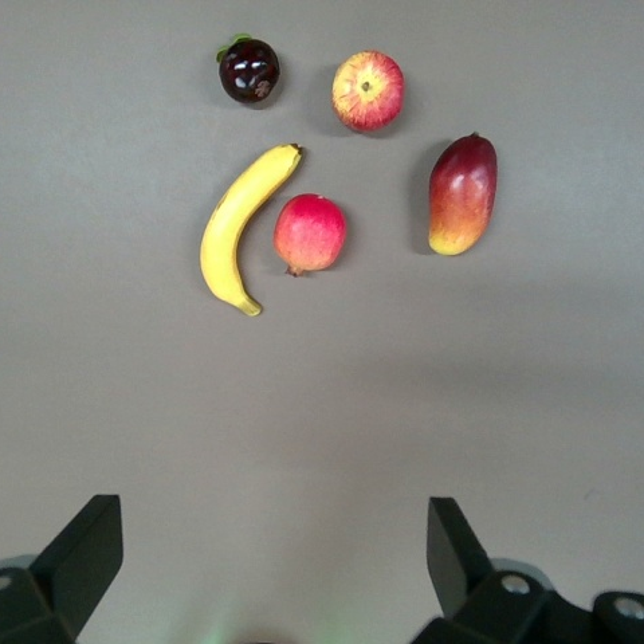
**Question:** To center the gripper on the banana at (274, 167), go left or right?
**Answer:** left

**Question:** From the tips of the fingers, how far is it to the red-and-yellow mango-like fruit at (462, 184)? Use cm. Number only.
**Answer:** 43.5

**Question:** Along the gripper's pointing direction, would the banana at (274, 167) lie beyond a 20cm advance? Reply YES or NO.
**Answer:** YES

**Question:** Identify whether the end effector should move up or down in the wrist image to point at the banana at (274, 167).
**Answer:** up

**Question:** What forward distance along the tool axis separates the fingertips from the apple at (370, 79)? Use cm. Number only.
**Answer:** 34.4

